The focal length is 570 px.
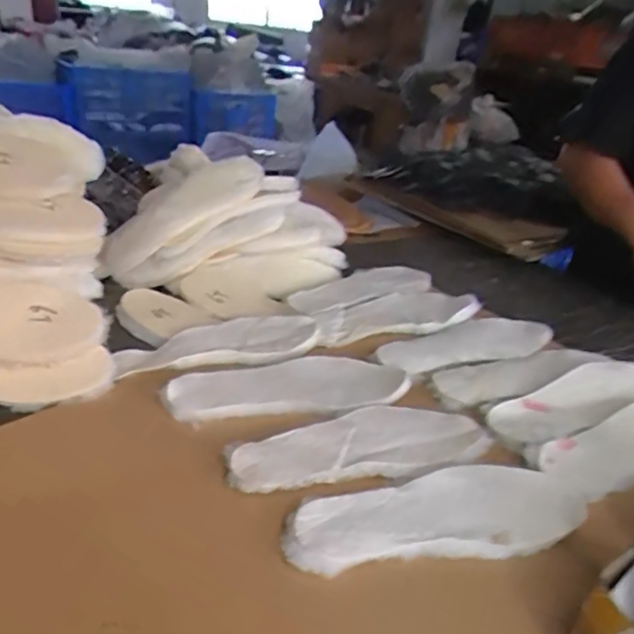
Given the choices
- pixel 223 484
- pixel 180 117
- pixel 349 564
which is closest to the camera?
pixel 349 564

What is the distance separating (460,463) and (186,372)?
32.6 cm

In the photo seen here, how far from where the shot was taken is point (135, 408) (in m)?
0.636

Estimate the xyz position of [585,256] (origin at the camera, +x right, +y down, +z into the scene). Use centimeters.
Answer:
(51.2, -11.4, 109.5)

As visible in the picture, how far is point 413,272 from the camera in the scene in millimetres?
987

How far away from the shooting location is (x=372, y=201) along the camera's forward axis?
1.458 metres

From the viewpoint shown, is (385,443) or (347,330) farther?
(347,330)

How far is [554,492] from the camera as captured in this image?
0.570 m

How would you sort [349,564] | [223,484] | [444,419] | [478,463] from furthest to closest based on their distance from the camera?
[444,419]
[478,463]
[223,484]
[349,564]

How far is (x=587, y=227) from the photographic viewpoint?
1005mm

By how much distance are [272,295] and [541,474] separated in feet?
1.603

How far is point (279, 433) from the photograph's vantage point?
59.9cm

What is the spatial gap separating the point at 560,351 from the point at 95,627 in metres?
0.653

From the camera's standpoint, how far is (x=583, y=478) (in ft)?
1.960

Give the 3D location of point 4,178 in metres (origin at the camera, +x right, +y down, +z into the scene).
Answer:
(-0.365, -0.161, 0.669)

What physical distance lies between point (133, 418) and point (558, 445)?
0.465 m

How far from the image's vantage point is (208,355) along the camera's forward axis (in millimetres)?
730

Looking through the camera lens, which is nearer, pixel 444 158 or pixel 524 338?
pixel 524 338

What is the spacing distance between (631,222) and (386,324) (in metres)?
0.507

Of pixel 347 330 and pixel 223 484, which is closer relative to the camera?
pixel 223 484

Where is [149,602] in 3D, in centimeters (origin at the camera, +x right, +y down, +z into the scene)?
(-14.8, 25.2, 50.6)

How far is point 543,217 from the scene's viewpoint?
4.178 ft

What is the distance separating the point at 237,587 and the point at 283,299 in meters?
0.483
